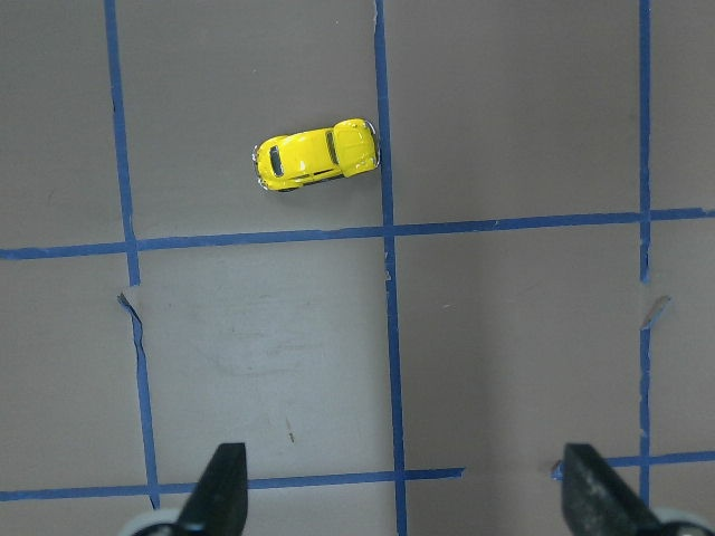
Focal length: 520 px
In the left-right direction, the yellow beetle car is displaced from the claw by 75 millimeters to the left.
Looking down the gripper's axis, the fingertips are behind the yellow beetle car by 302 millimeters.
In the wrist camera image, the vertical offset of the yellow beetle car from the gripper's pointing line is 120 millimeters up.
